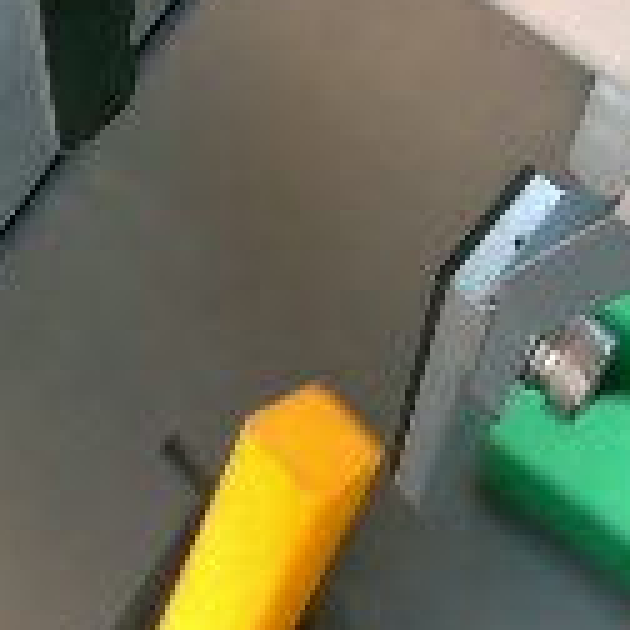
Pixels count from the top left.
the depth at the spot at pixel 422,602 (cm)? -> 34.9
What's the depth of the spot at pixel 187,497 in this frame (cm)? -> 37.3
Please estimate how far the spot at pixel 47,147 lies from the spot at pixel 187,497. (in cm) -> 17.0
